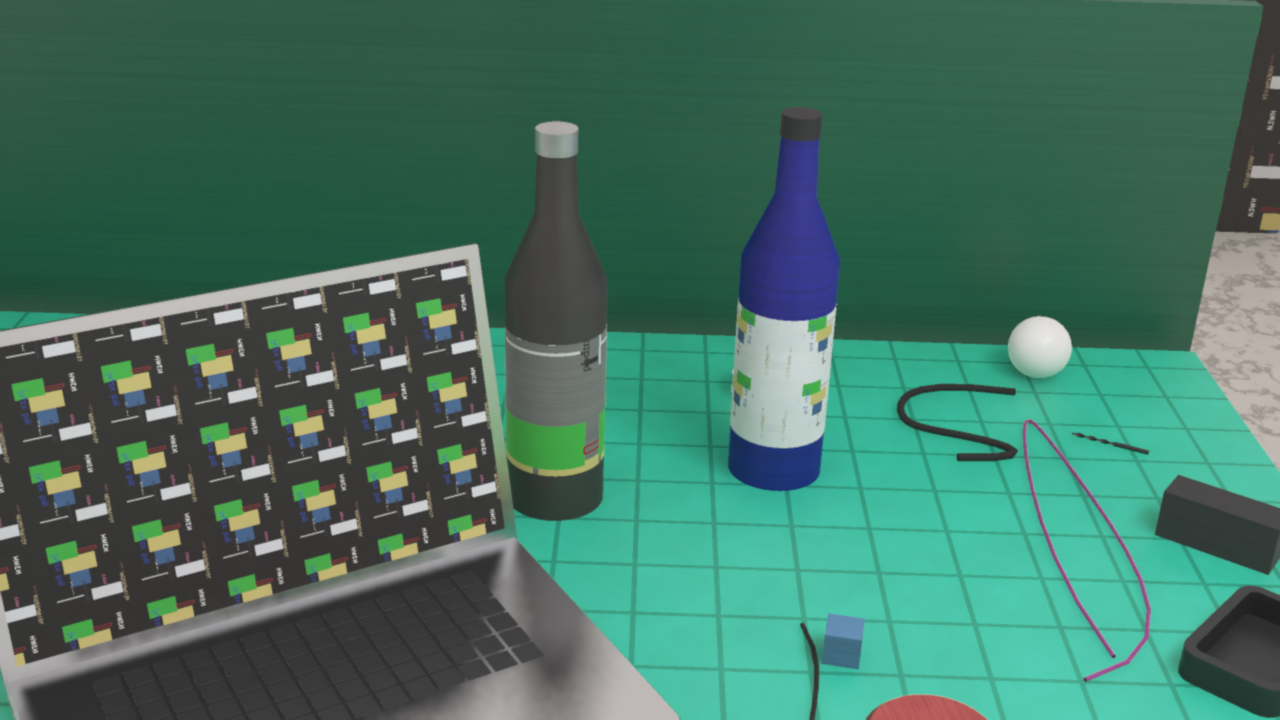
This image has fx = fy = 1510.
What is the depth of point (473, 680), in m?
0.97
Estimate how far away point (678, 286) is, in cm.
149.0
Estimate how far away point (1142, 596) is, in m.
1.09
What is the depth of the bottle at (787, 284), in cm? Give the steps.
Physical size: about 30.7 cm
Opposite edges: (769, 490), (804, 107)
Apparent size = sqrt((804 - 769)^2 + (490 - 107)^2) = 385 px
Distance from the camera = focal length * physical size / apparent size = 1510 * 30.7 / 385 = 120.4 cm
